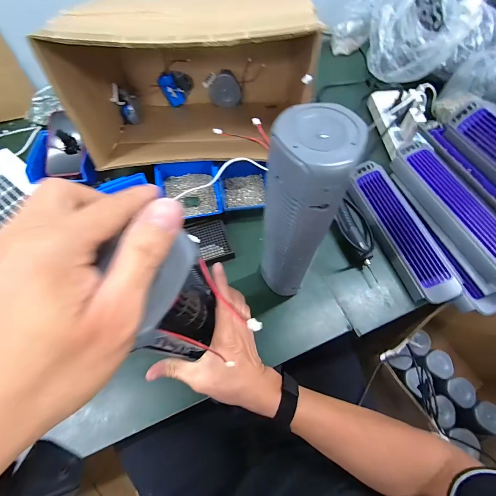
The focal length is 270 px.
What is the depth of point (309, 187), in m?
0.317
